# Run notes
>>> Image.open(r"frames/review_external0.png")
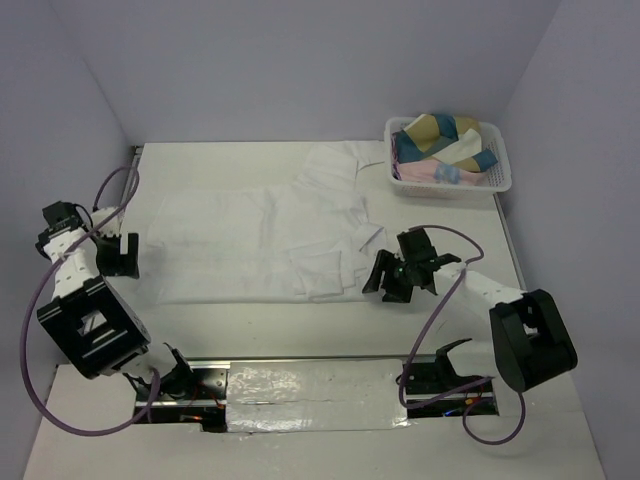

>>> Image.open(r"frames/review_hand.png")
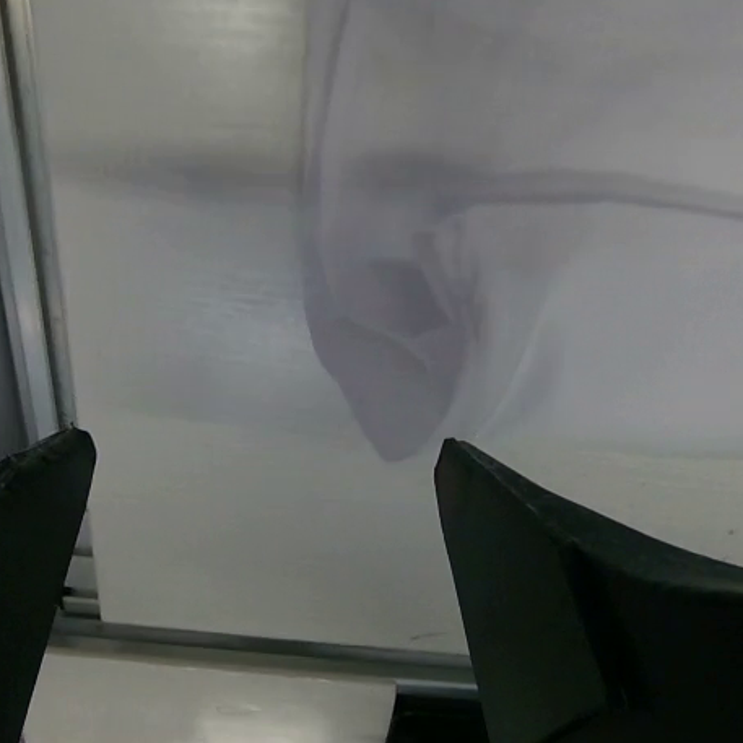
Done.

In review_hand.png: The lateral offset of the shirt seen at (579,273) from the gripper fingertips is 10.0 cm right.
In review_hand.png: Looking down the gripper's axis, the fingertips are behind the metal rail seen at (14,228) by 9.5 cm.
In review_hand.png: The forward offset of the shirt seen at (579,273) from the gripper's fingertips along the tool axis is 7.6 cm.
